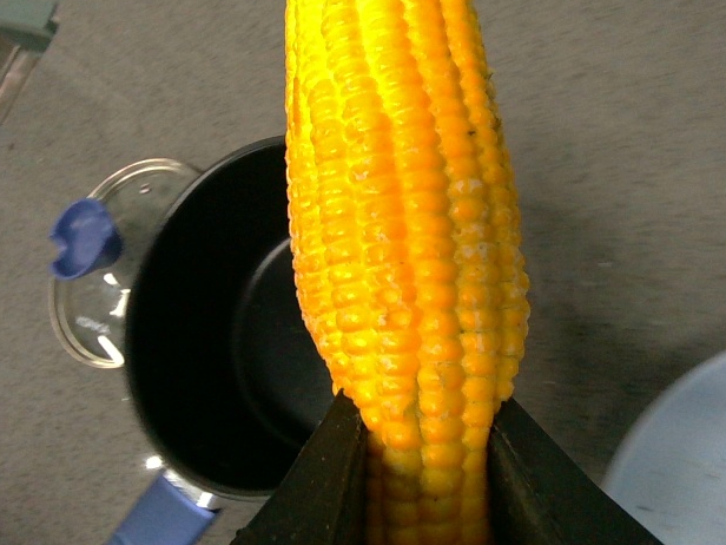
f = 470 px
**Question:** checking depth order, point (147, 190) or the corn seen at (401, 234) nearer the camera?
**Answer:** The corn seen at (401, 234) is nearer.

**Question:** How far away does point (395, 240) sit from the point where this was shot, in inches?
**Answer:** Approximately 3.1 in.

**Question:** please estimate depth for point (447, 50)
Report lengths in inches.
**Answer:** Approximately 3.4 in.

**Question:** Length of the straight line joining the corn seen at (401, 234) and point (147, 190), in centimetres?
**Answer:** I'd say 37.2 cm.

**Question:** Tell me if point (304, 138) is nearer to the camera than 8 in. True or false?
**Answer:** True

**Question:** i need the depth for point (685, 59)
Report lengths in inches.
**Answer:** 10.2 in.

